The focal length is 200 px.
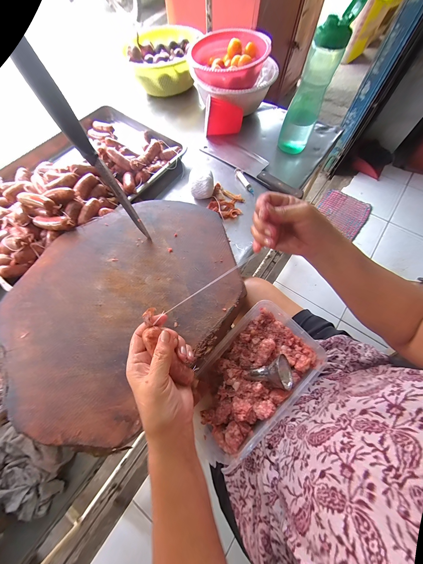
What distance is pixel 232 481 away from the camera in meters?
0.337

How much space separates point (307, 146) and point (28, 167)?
36.10 inches

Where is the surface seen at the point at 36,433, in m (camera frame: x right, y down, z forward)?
(-0.247, 0.213, 0.286)

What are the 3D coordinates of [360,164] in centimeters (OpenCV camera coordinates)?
(110.4, -87.0, 150.5)

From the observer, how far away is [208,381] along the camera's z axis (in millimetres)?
397

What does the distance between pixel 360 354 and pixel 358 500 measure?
0.910 feet

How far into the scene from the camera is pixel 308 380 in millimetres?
338

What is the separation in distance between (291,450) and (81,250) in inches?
18.90

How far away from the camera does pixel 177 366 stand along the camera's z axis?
252 mm

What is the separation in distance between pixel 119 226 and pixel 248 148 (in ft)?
1.592

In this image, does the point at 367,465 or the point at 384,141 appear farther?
the point at 384,141

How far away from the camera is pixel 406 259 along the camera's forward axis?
1.266 meters

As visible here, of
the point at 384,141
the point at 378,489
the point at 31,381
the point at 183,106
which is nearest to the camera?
the point at 378,489

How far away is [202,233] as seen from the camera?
41.7cm

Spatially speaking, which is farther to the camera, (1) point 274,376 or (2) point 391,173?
(2) point 391,173

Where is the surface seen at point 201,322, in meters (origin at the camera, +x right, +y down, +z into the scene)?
(-0.017, 0.068, 0.344)

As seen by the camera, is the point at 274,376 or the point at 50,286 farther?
the point at 50,286

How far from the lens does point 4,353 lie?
0.329 m

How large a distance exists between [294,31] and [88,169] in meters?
1.880

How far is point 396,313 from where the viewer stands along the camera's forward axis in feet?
1.038

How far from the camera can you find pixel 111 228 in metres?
0.431

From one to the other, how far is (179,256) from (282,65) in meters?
2.009

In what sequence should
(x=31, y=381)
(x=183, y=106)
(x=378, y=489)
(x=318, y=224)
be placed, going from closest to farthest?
1. (x=378, y=489)
2. (x=318, y=224)
3. (x=31, y=381)
4. (x=183, y=106)
